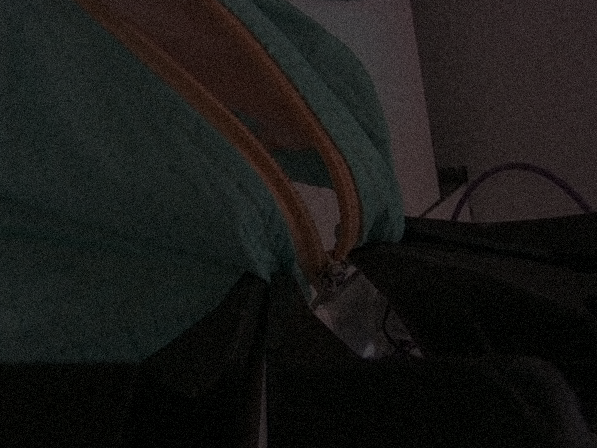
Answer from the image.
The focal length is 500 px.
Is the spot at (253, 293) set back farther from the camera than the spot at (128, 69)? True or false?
False.
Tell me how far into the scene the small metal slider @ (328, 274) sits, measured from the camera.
15.5 cm.
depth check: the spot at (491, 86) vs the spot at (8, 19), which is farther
The spot at (491, 86).
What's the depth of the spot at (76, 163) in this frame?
15.8 cm.
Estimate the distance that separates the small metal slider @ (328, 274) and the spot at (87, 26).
12.3 cm.
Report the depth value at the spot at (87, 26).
17.4 cm.
